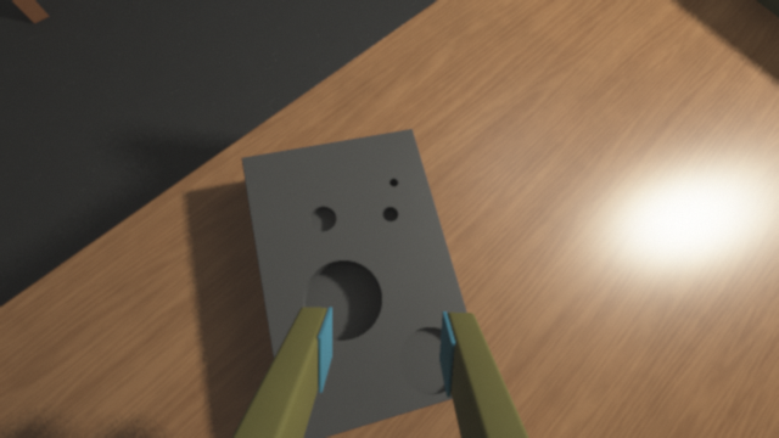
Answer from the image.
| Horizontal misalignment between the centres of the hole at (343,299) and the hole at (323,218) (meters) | 0.06 metres |
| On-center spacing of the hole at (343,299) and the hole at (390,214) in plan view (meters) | 0.07 metres |
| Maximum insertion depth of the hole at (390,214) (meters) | 0.01 metres |
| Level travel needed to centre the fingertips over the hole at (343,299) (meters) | 0.03 metres |
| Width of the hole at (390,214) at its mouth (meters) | 0.01 metres |
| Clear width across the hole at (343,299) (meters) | 0.05 metres |
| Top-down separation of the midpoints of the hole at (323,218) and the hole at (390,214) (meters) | 0.05 metres |
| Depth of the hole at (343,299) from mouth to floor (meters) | 0.02 metres |
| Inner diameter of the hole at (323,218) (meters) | 0.02 metres |
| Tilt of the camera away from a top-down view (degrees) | 18 degrees |
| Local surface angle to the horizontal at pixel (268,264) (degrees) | 0 degrees |
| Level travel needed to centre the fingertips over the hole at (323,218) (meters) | 0.08 metres |
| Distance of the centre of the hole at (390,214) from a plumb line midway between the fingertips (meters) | 0.08 metres |
